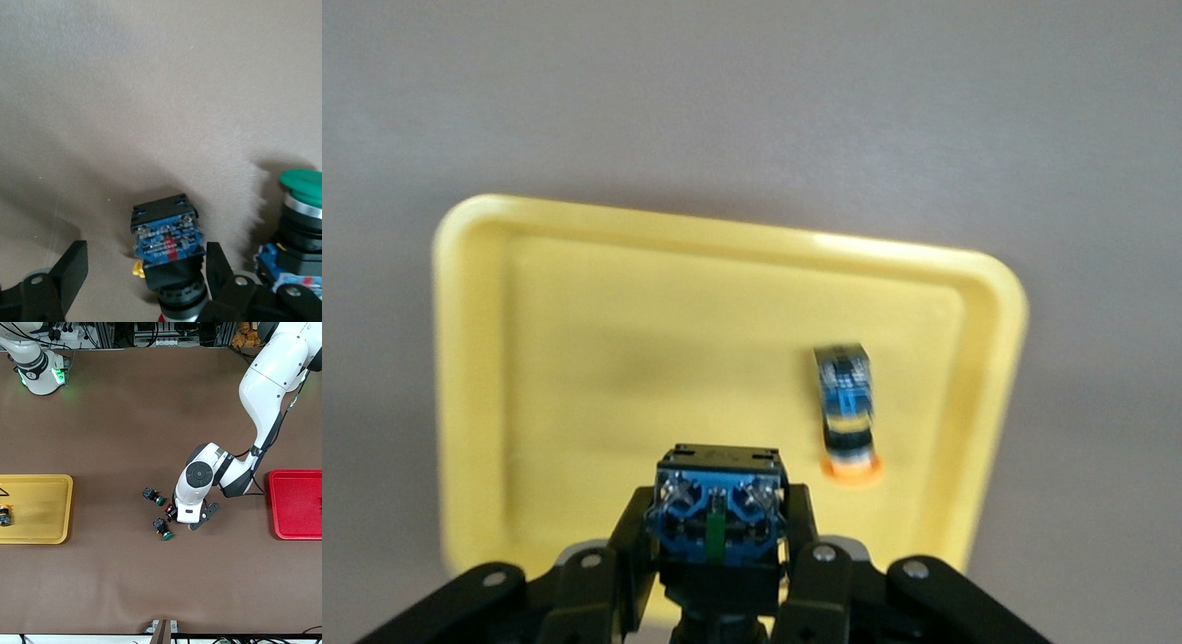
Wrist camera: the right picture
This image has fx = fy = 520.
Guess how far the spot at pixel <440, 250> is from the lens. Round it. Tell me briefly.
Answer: Approximately 29 cm.
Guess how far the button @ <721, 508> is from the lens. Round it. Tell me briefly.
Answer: Approximately 13 cm.
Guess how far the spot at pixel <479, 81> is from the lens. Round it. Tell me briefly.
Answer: Approximately 29 cm.
